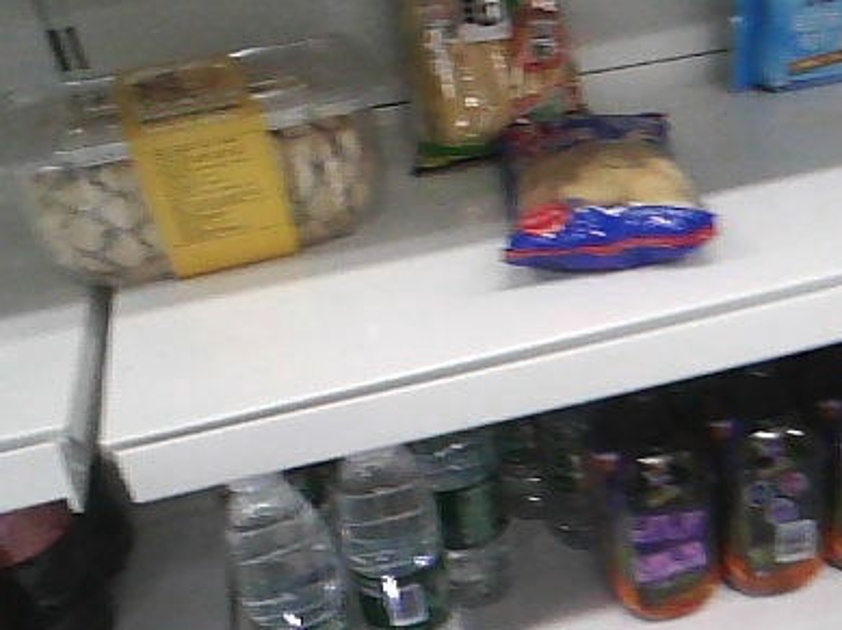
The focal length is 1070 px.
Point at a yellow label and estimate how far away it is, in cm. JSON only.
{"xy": [204, 152], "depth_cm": 57.4}
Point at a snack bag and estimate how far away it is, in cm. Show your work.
Pixel: (602, 195)
Edge pixels: (511, 192), (693, 192)
Size in pixels = 693 - 511 = 182 px
Actual size ~ 10.6 cm
Distance from the camera = focal length * actual size / size in pixels = 1070 * 10.6 / 182 = 62.3 cm
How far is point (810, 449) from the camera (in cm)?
68.6
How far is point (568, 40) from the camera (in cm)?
75.0
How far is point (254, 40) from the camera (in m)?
0.739
